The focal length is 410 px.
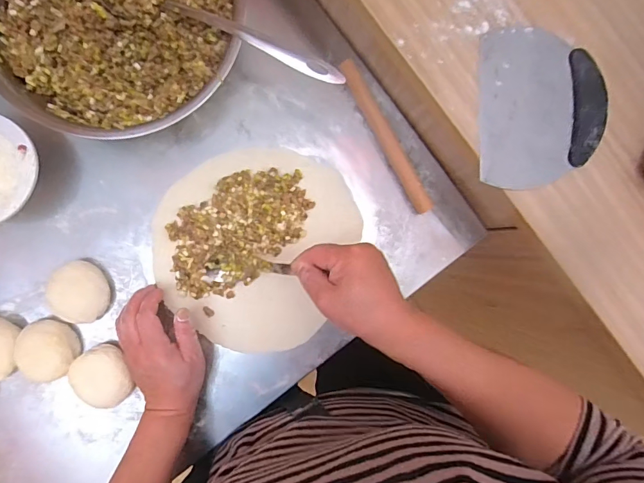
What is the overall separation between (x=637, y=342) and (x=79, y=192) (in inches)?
24.57

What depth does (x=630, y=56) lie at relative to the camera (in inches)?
17.47

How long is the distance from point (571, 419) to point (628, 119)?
30.3cm

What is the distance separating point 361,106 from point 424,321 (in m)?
0.26

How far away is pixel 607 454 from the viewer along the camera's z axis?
32.2 centimetres

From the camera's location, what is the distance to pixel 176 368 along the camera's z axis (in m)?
0.41

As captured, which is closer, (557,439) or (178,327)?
(557,439)

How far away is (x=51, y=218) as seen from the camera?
0.45 metres

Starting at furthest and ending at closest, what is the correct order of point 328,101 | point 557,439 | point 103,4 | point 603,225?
point 328,101, point 603,225, point 103,4, point 557,439

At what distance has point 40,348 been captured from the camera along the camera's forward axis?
1.399ft

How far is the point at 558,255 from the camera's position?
0.44 m

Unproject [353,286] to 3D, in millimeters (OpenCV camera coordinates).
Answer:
(25, 38, 346)

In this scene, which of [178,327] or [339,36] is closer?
[178,327]

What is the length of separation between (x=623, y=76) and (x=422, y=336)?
34.7 centimetres

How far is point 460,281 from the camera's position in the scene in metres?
0.95

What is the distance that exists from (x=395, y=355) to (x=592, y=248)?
24.4cm

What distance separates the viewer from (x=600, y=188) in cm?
42.7

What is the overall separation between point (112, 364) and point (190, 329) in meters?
0.10

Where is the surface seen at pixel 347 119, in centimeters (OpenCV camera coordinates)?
(2.9, -14.4, 49.4)

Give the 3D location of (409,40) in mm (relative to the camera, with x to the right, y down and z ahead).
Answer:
(84, -196, 410)

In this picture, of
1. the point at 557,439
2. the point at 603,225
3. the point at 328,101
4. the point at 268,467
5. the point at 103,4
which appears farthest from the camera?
the point at 328,101

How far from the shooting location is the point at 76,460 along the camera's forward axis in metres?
0.46
